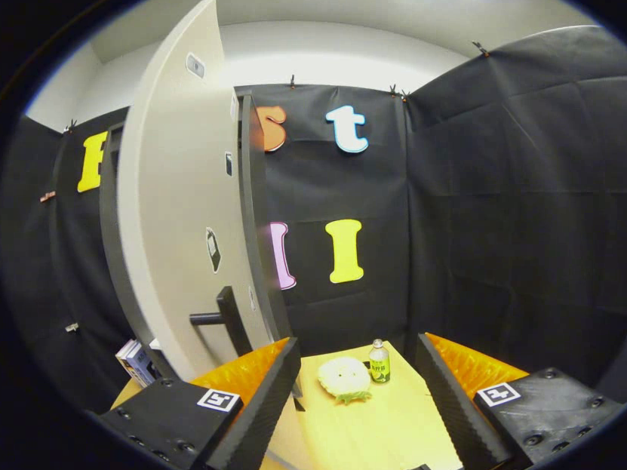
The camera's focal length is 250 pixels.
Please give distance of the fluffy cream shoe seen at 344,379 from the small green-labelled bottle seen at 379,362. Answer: ~12.2 cm
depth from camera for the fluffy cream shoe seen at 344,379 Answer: ~61.3 cm
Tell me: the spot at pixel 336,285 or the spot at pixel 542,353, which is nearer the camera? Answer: the spot at pixel 542,353
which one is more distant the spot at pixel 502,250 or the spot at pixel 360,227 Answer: the spot at pixel 360,227
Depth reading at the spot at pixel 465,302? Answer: ~83.1 cm
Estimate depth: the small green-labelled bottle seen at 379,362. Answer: ~62.0 cm
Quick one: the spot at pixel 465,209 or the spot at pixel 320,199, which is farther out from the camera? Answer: the spot at pixel 320,199
